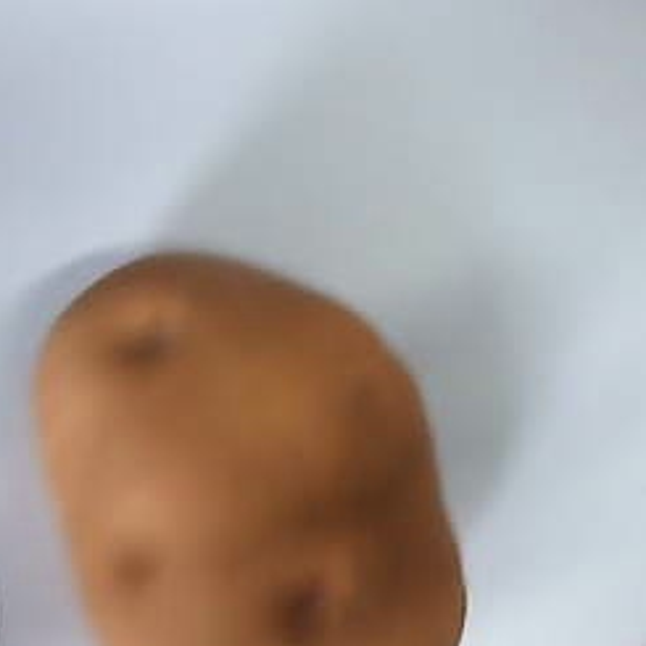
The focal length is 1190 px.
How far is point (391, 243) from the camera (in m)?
0.26
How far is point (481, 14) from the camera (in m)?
0.28
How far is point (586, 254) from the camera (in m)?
0.27
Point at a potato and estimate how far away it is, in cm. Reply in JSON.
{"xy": [238, 454], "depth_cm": 18.2}
